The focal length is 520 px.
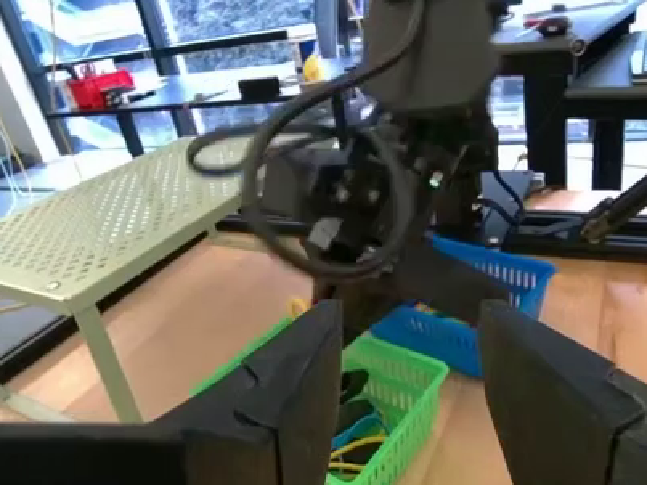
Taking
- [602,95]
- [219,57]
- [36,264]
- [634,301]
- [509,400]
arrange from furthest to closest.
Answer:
1. [219,57]
2. [602,95]
3. [634,301]
4. [36,264]
5. [509,400]

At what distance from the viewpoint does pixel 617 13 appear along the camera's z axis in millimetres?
968

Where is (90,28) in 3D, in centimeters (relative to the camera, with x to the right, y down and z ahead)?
(-180.4, -167.1, 413.5)

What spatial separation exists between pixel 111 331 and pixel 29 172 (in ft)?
14.599

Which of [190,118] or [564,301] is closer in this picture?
[564,301]

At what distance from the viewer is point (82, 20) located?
13.543ft

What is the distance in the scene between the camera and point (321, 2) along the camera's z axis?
2.778 metres

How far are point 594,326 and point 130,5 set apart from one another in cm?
424.5

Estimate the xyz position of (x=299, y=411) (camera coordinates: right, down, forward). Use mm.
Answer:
(-3, 21, 67)

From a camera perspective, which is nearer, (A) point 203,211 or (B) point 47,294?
(B) point 47,294

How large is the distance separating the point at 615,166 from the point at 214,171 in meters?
1.266

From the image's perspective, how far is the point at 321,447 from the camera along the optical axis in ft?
0.271

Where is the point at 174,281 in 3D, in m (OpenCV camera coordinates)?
(-0.184, 0.049, 0.662)

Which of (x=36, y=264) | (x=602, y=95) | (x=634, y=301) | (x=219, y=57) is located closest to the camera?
(x=36, y=264)

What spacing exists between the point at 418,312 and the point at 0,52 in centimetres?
502.1

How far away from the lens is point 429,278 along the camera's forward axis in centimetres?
26.9

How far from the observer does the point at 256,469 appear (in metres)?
0.051

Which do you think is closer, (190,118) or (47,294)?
(47,294)

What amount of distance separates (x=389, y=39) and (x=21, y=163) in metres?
5.043

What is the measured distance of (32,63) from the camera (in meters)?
4.501

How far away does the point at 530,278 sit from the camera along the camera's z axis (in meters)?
0.443

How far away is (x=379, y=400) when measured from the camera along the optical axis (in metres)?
0.396

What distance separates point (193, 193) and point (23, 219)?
16.2 cm
